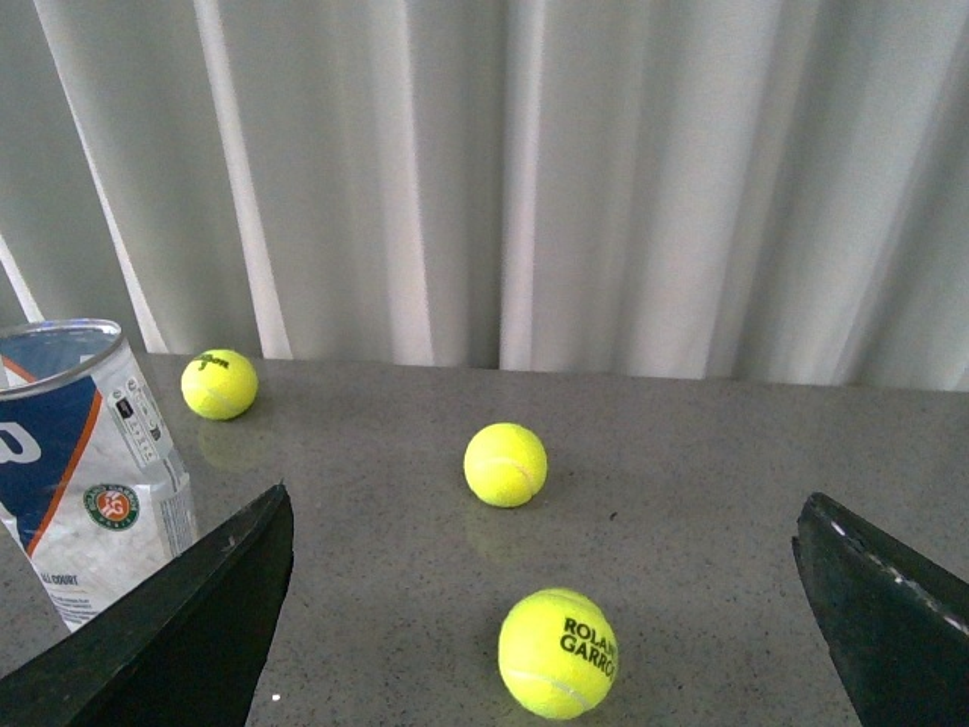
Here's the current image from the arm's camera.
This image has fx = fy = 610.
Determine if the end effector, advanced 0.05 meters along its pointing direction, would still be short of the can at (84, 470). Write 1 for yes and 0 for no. 1
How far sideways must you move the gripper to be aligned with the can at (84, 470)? left by 17.7 centimeters
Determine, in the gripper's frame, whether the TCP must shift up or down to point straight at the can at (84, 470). down
